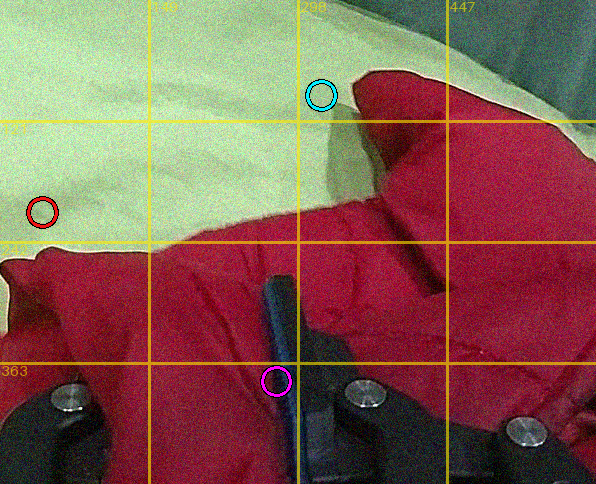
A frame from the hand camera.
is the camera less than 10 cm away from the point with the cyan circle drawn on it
No.
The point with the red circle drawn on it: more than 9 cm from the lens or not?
Yes.
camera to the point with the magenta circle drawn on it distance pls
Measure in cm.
Somewhere near 9 cm.
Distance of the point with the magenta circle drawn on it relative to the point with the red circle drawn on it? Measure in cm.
Looks like 12 cm.
